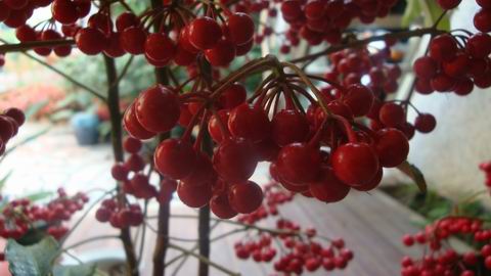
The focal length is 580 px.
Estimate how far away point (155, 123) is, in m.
0.098
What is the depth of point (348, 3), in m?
0.170
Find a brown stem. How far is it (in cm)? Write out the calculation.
Position in the image: (367, 41)
Endpoints: (289, 61), (443, 31)
Apparent size = sqrt((443 - 289)^2 + (61 - 31)^2) = 157 px
Actual size: about 4.0 cm
Depth = focal length * actual size / apparent size = 580 * 4.0 / 157 = 14.8 cm
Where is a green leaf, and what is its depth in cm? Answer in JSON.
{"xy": [413, 175], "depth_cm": 12.0}
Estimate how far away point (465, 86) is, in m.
0.151
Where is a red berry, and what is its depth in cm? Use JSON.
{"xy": [158, 108], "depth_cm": 9.6}
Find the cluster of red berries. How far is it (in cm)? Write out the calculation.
Position in the image: (171, 40)
Endpoints: (75, 36), (251, 36)
Apparent size = 251 - 75 = 176 px
Actual size: about 3.7 cm
Depth = focal length * actual size / apparent size = 580 * 3.7 / 176 = 12.2 cm
